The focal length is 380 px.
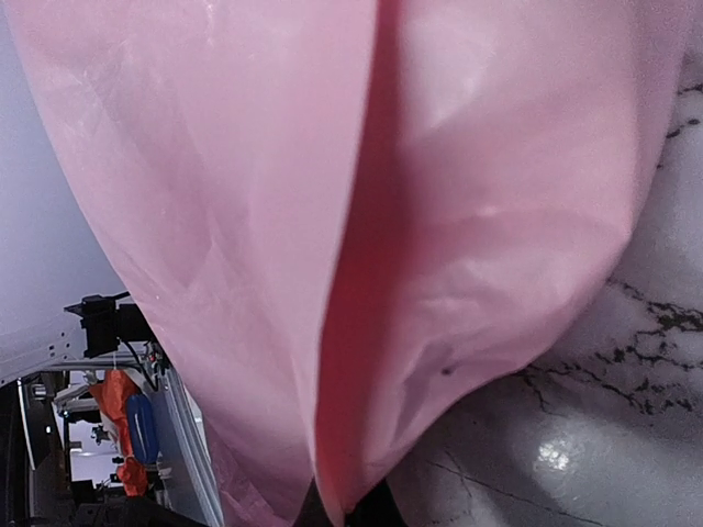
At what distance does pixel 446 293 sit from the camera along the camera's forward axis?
0.085m

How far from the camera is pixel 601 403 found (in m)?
0.065

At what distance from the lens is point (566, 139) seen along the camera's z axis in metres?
0.065

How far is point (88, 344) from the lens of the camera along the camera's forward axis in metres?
0.457

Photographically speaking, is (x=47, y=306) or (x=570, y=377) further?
(x=47, y=306)

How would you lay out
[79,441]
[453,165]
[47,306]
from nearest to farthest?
1. [453,165]
2. [47,306]
3. [79,441]

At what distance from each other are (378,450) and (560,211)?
0.222 ft

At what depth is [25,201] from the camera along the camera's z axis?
54.1cm

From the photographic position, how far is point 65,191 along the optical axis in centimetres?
58.5

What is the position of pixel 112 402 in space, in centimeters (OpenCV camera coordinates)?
(-57.4, 35.5, 78.1)

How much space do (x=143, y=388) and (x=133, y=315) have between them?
13.99 inches

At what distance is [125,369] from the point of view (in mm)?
777

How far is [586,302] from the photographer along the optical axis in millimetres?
69

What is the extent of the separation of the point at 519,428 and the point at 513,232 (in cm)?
4.9

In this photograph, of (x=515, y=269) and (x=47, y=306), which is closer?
(x=515, y=269)

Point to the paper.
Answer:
(363,276)

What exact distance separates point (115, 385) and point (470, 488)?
0.955 metres

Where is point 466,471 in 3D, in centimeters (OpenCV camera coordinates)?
(3.6, 6.1, 9.3)
